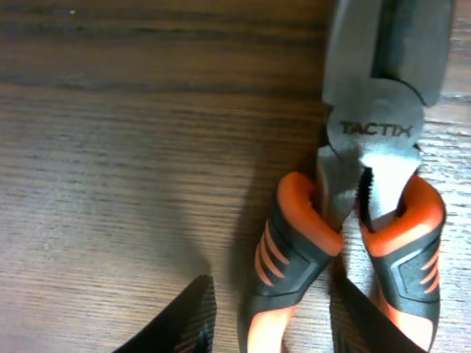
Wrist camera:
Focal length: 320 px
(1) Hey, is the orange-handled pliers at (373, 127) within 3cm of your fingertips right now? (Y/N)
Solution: N
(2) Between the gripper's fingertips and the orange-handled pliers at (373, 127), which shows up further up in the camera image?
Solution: the orange-handled pliers at (373, 127)
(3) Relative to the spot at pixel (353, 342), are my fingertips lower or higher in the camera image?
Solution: higher
